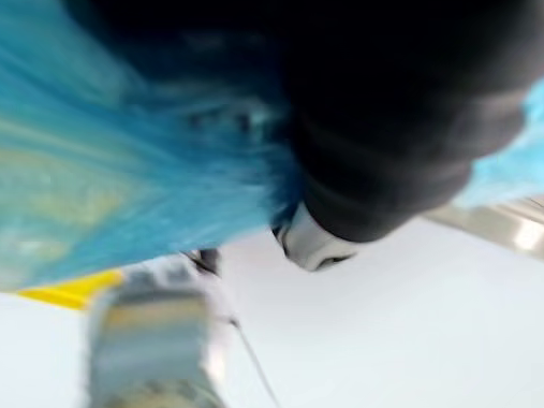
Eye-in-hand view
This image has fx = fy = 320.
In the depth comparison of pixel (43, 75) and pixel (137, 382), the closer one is pixel (43, 75).
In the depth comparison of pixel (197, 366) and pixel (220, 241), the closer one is pixel (220, 241).
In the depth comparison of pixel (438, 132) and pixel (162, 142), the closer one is pixel (438, 132).
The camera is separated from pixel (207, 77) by 6.7 cm.
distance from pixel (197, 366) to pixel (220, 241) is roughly 8.2 cm
